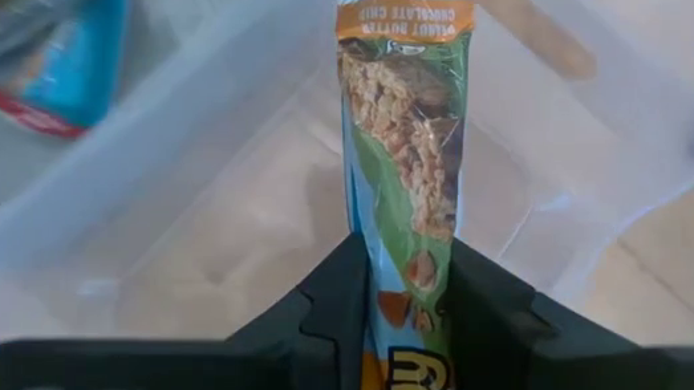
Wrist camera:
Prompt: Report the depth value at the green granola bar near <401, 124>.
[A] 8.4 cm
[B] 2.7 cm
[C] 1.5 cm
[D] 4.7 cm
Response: [A] 8.4 cm

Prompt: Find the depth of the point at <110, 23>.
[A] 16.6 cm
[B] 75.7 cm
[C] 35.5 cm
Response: [A] 16.6 cm

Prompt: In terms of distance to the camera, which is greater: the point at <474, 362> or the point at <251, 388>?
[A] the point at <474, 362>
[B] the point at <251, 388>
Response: [A] the point at <474, 362>

